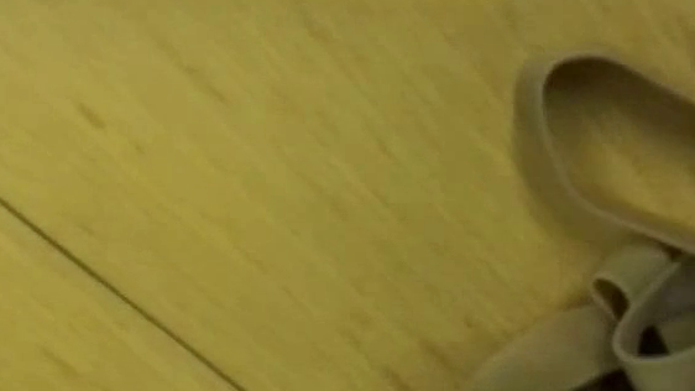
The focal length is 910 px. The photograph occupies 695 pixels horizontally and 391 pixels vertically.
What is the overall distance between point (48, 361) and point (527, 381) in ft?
0.277

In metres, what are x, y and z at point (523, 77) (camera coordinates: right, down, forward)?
(0.029, -0.020, 0.151)

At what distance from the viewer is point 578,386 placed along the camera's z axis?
0.476 ft

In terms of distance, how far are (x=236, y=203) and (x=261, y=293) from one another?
17 mm

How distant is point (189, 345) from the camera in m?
0.165

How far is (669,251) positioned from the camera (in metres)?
0.157

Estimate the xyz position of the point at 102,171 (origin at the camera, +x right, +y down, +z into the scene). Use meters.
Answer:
(-0.039, -0.003, 0.156)

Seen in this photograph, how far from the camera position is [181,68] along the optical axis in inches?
5.93

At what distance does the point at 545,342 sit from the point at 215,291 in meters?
0.059

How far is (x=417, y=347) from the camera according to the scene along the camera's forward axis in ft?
0.544

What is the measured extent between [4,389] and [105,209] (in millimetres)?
40

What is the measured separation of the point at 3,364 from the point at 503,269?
0.295ft

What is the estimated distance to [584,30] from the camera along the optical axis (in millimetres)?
148

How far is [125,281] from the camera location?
0.162 m

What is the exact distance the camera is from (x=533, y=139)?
0.505 ft

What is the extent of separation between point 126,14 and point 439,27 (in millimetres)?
48

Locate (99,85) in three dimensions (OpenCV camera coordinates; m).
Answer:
(-0.038, -0.017, 0.151)

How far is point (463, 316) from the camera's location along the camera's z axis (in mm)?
164
